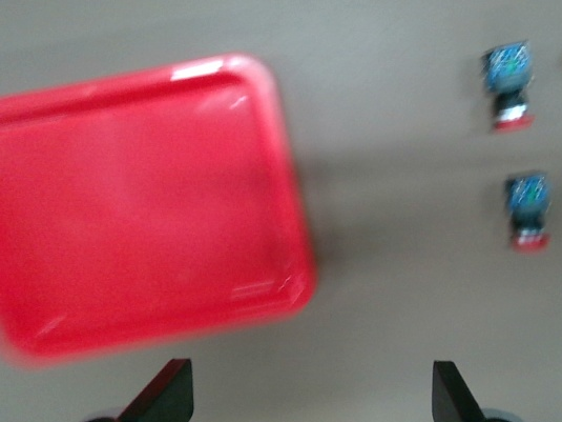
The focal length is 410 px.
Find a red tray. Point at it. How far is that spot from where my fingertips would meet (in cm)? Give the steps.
Where the fingertips would meet: at (313, 369), depth ≈ 16.4 cm
Red tray: at (138, 211), depth ≈ 41.9 cm
Forward = object depth - fingertip depth = 41.9 - 16.4 = 25.5 cm
Right of the fingertips ≈ -19.8 cm
Down from the fingertips ≈ -6.6 cm
Distance = sqrt(forward^2 + right^2 + down^2) = sqrt(25.5^2 + (-19.8)^2 + (-6.6)^2) = 33.0 cm
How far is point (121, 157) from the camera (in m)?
0.40
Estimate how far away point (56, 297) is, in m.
0.44
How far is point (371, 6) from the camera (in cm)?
38.6
